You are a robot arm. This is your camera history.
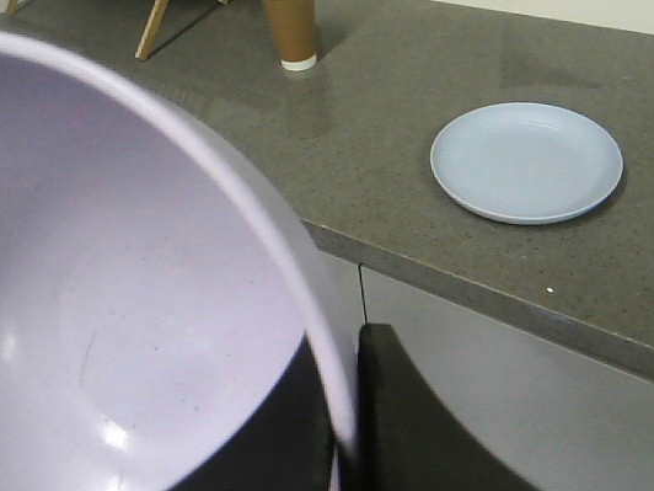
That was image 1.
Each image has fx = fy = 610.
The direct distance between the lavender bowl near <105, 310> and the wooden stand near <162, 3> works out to 1.028 meters.
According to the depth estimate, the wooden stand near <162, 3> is 1.065 meters from the camera.
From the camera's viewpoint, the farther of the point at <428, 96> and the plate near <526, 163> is the point at <428, 96>.
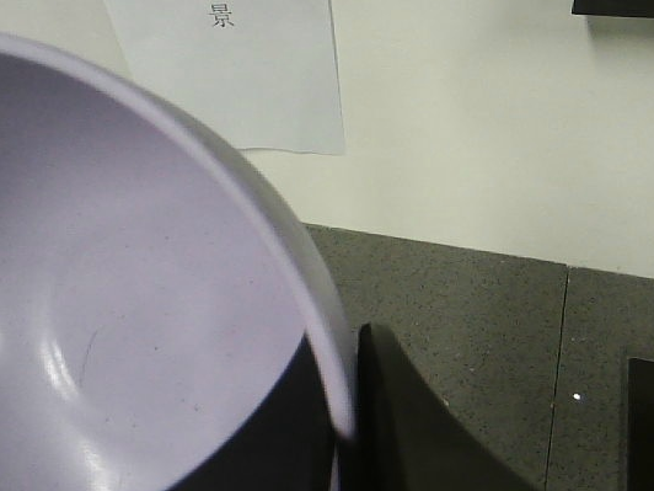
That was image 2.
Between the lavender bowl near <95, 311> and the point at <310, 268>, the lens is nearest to the point at <310, 268>.
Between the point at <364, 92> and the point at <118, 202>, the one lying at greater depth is the point at <364, 92>.
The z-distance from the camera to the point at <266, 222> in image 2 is 0.093 meters.
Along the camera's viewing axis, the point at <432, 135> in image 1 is 0.827 meters out.
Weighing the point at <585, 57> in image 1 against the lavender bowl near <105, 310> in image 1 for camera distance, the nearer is the lavender bowl near <105, 310> in image 1.
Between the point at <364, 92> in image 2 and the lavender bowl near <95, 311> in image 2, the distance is 0.453 meters.
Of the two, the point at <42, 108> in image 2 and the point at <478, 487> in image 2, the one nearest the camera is the point at <478, 487> in image 2.
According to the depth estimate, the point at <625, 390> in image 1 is 0.635 meters from the camera.
